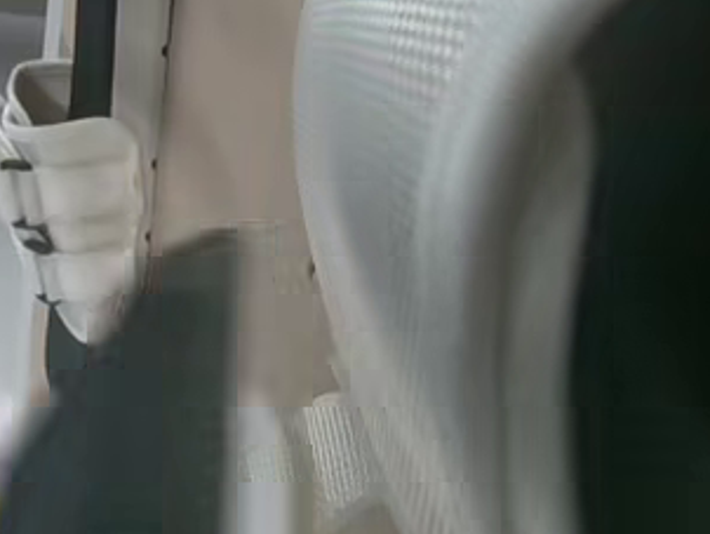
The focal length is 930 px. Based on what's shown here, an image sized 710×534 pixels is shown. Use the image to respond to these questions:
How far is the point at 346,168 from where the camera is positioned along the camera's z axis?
0.328 feet

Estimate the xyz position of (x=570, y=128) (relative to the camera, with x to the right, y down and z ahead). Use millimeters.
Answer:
(18, -12, 80)

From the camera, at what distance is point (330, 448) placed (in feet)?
0.599

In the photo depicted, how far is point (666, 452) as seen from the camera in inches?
3.33

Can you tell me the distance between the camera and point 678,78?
3.24 inches

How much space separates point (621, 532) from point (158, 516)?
0.047 metres

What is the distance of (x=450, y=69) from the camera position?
0.082 metres

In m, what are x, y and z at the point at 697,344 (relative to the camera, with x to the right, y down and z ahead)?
(0.031, 0.007, 0.086)

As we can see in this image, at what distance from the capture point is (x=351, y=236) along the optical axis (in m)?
0.099

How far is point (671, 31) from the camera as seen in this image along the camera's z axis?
0.080 m

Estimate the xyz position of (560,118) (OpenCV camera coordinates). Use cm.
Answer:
(1.8, -1.3, 8.0)

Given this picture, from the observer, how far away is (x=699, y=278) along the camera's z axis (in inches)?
3.41

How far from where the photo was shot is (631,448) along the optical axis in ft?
0.278
